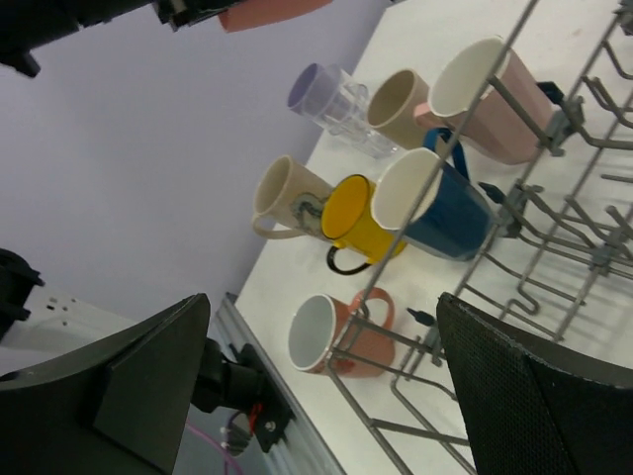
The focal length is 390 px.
Query: hey which is further back, point 166,399 or point 497,301
Answer in a sentence.
Result: My answer is point 497,301.
Query: In terms of distance from the camera, does point 377,213 exceed point 181,119?
Result: No.
Query: Which is the far one, point 293,65 or point 67,81? Answer in a sentence.
Result: Point 293,65 is further.
Query: Tell me if point 226,40 is beyond 97 cm from the camera.
Result: No.
Query: I'd like to know the distance between point 226,40 and point 293,65. In cm, please. Tell me briefly.
Result: approx 13.9 cm
